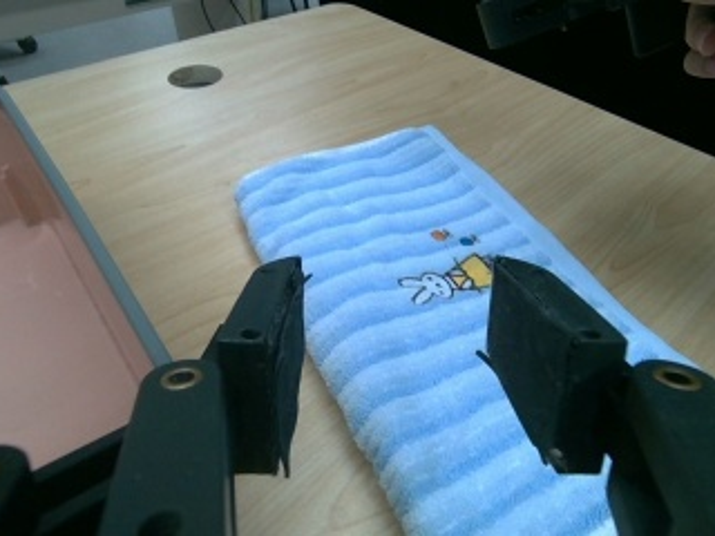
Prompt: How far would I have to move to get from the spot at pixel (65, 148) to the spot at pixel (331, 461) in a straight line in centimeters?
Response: 31.0 centimetres

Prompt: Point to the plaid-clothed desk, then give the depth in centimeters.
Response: no plaid-clothed desk in view

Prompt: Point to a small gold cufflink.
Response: small gold cufflink not found

